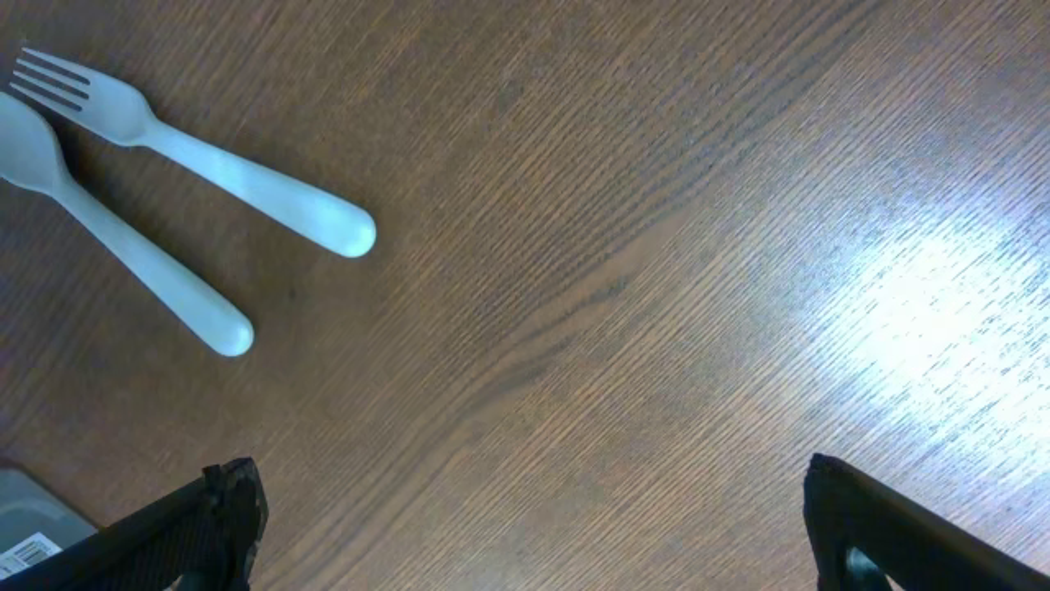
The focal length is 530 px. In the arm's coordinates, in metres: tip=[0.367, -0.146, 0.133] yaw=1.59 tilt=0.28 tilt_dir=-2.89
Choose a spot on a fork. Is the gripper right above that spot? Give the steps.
Fork: at (196, 156)
Going straight down, the gripper lands at: (543, 323)
Gap right in the image ≈ -0.148 m
Gap up in the image ≈ 0.071 m
Image right, in the arm's axes = (cos(yaw), sin(yaw)) = (cos(1.59), sin(1.59)) = (-0.019, 1.000)
Image up, in the arm's axes = (-sin(yaw), cos(yaw)) = (-1.000, -0.019)
Move = gap right × image right + gap up × image up = -0.148 × (-0.019, 1.000) + 0.071 × (-1.000, -0.019) = (-0.068, -0.149) m
Target = tip + move = (0.367, -0.146) + (-0.068, -0.149) = (0.299, -0.295) m
Distance to move = √((-0.068)² + (-0.149)²) = 0.164 m
Lined up (within 0.02 m)? 0.164 ≥ 0.02, so no
